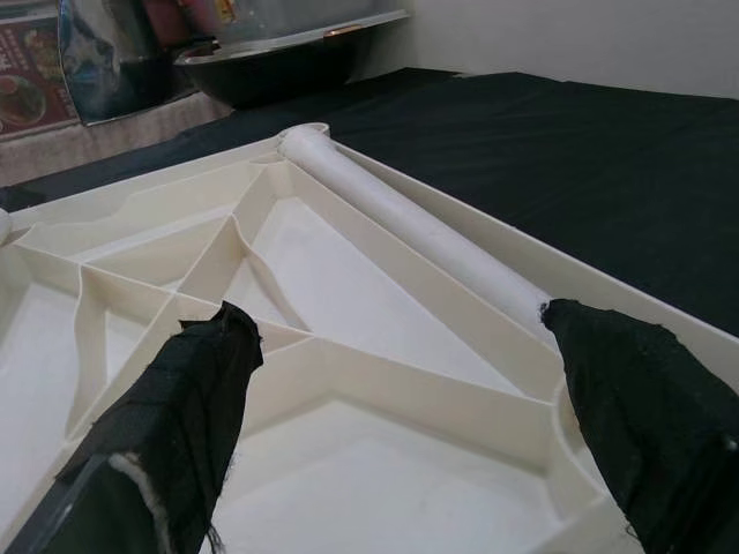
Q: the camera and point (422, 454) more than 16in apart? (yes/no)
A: no
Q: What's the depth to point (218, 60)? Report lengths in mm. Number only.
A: 758
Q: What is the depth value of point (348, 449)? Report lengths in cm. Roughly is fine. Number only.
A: 17
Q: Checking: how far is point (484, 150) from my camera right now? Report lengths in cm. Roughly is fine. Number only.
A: 44
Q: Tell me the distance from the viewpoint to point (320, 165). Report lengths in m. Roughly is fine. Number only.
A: 0.36
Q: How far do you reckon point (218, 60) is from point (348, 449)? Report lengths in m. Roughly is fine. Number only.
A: 0.76
